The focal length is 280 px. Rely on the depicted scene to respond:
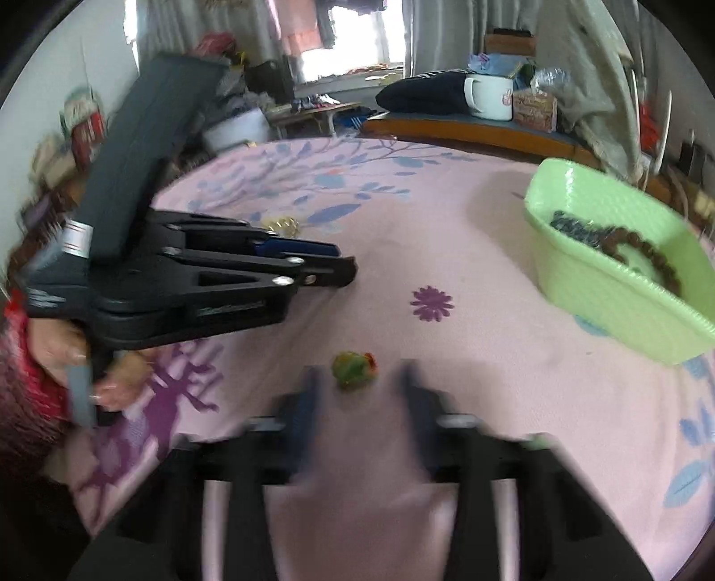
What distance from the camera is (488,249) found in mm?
179

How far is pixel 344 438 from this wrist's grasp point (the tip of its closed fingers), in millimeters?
30

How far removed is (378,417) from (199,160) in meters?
1.839

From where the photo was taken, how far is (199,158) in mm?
1323

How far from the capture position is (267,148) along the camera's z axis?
1.678 ft

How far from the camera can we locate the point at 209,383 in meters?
0.137

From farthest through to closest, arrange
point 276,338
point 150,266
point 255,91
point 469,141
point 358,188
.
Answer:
point 255,91 → point 469,141 → point 358,188 → point 276,338 → point 150,266

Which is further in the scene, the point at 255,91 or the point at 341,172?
the point at 255,91

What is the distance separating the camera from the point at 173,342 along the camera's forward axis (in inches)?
3.40

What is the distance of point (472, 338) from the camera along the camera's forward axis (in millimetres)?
133

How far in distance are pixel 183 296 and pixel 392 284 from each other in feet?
0.390

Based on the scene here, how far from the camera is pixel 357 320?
6.01 inches

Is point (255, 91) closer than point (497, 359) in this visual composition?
No

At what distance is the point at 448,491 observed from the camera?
0.282ft

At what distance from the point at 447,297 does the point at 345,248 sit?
0.283 feet

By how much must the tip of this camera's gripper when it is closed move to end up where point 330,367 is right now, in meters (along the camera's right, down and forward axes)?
(-0.016, -0.005, 0.006)

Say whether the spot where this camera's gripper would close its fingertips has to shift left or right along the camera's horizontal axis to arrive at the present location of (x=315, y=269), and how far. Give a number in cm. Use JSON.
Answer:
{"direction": "left", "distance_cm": 2.5}

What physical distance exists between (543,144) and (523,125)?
0.071 m

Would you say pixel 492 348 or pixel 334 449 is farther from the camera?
pixel 492 348

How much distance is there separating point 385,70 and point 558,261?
1.933 m

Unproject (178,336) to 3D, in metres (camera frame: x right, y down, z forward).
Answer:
(-0.068, 0.012, 0.087)

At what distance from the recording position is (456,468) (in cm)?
6.5

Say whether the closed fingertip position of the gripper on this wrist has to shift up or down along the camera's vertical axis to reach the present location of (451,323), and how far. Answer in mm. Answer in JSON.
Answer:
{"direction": "up", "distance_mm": 26}

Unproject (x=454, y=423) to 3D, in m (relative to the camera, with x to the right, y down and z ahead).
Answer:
(0.030, 0.037, 0.078)

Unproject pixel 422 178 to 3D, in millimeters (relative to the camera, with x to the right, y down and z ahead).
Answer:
(69, -141, 279)

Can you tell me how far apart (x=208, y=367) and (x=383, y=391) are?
106mm

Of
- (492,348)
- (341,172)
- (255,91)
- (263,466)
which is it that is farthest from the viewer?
(255,91)
